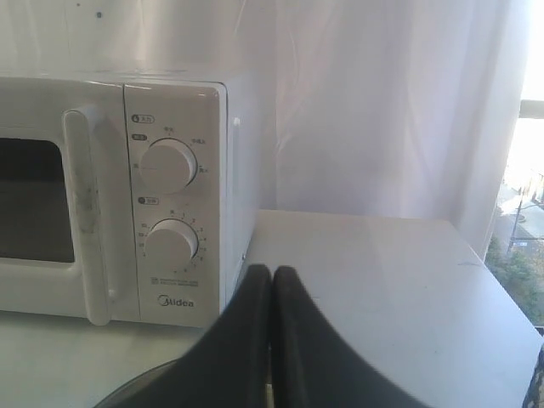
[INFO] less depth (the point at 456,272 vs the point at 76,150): point at 76,150
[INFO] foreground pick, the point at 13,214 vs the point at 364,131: point at 13,214
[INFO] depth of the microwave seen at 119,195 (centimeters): 34.9
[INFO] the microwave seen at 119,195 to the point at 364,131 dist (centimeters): 43.2
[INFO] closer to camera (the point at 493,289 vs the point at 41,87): point at 41,87
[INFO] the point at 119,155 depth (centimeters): 33.5
